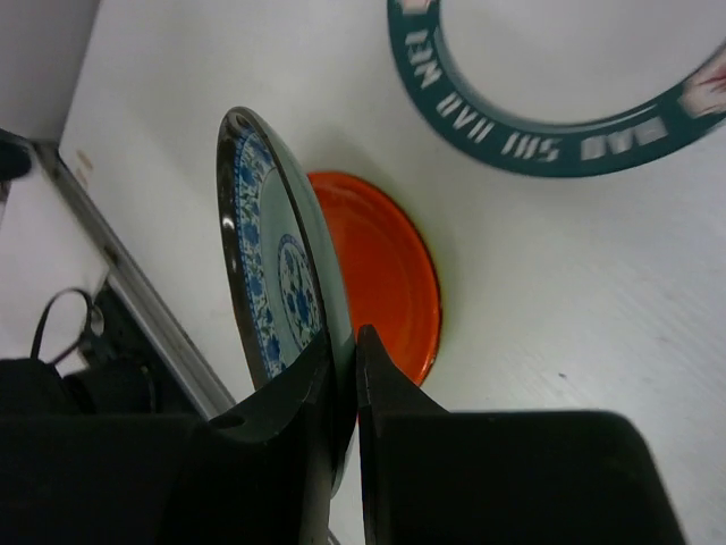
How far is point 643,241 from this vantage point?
20.0 cm

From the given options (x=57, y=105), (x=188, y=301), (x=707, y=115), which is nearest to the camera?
(x=707, y=115)

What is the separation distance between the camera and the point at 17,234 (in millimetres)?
517

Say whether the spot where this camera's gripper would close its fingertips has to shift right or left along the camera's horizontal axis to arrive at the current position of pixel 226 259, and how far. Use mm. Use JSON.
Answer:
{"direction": "left", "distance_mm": 67}

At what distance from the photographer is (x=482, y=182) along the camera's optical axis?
233mm

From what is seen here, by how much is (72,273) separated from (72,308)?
0.039 metres

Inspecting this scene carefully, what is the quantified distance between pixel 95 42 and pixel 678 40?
0.437 meters

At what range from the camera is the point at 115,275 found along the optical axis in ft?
1.399

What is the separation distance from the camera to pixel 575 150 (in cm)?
19.9

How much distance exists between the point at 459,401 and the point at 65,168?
464 mm

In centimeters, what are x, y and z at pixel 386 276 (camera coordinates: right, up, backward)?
(1.2, 0.0, -25.8)

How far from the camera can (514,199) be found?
0.743 ft

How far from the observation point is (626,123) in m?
0.190

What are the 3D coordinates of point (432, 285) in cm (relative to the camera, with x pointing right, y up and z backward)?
(3.6, -0.5, -24.1)

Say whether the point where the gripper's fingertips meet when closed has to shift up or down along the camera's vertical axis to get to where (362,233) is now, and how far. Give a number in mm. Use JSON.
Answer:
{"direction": "up", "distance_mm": 44}

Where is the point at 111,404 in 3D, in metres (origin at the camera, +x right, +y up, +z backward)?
(-0.213, -0.108, -0.373)

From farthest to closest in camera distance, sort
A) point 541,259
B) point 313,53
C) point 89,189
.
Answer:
point 89,189 > point 313,53 > point 541,259

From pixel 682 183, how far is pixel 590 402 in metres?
0.110

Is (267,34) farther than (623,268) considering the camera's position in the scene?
Yes

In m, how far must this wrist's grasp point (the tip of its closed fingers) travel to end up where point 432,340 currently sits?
0.104

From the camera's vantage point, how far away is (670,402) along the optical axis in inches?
8.05

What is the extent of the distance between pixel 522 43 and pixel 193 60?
0.793ft

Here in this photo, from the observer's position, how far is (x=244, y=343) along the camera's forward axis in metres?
0.238

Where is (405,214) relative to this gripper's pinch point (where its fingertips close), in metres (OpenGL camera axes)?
(0.028, 0.054, -0.107)

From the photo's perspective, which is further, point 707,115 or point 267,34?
point 267,34

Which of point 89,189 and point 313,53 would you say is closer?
point 313,53

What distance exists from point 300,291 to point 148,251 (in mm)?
273
